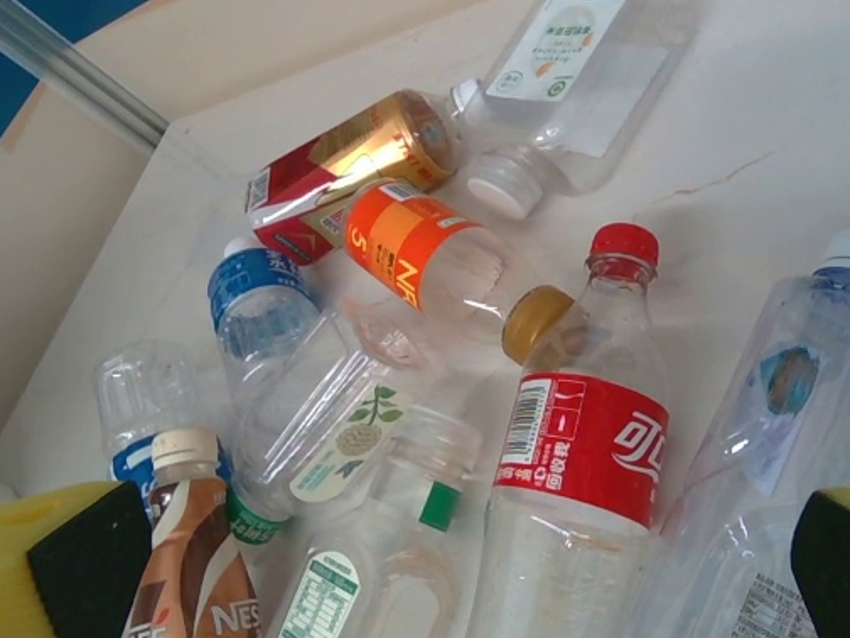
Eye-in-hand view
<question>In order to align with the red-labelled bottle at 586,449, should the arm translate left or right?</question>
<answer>right</answer>
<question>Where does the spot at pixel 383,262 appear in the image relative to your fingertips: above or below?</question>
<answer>above</answer>
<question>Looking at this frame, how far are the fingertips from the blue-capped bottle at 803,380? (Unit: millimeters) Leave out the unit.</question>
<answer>165</answer>
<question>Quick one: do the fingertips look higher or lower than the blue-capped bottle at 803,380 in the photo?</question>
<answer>lower</answer>
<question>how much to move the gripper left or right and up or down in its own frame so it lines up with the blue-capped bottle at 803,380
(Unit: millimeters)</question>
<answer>right by 110, down by 54</answer>
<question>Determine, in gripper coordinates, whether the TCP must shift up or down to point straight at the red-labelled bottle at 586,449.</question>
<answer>down</answer>
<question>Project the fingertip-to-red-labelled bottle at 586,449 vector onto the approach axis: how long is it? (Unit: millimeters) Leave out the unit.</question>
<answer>115</answer>
